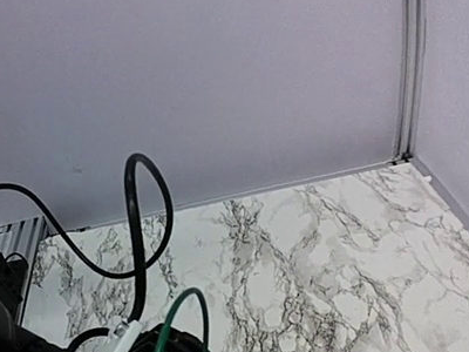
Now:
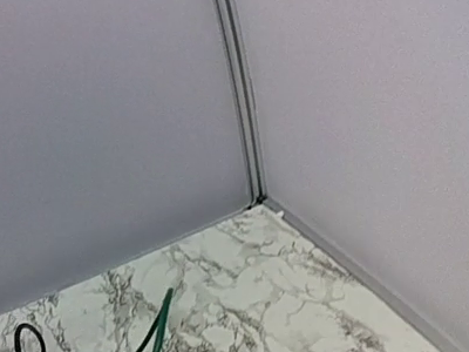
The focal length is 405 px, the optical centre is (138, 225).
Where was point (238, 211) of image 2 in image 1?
[382, 164]
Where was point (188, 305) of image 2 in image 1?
[320, 261]
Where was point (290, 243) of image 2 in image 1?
[437, 216]
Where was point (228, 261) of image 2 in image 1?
[369, 219]
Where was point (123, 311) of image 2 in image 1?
[245, 251]
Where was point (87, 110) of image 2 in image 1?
[240, 12]
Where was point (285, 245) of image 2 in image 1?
[432, 217]
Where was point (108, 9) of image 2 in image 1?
out of view
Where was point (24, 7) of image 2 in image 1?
out of view
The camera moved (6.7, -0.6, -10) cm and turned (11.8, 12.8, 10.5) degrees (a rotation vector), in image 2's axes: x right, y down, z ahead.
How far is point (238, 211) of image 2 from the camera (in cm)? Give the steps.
Same point in image 1: (382, 164)
Lens distortion: too large to triangulate
Estimated depth ≈ 90.7 cm
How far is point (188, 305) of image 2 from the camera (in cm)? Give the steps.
Same point in image 1: (320, 261)
Lens distortion: too large to triangulate
Estimated depth ≈ 65.3 cm
